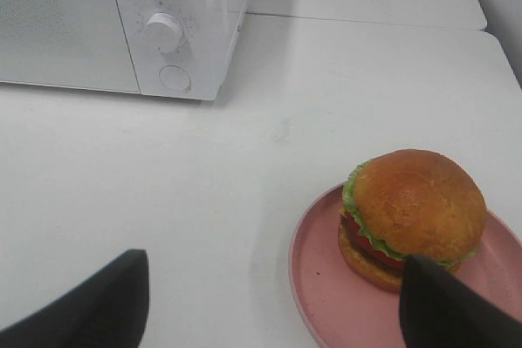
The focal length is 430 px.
Question: How far forward of the tool tip is the burger at column 412, row 213, along the tool axis? In centimeters, please. Tell me briefly.
Answer: 18.4 cm or so.

Question: Is the burger at column 412, row 213 sitting left or right of the fingertips? Tell me briefly.
Answer: Right, that's it.

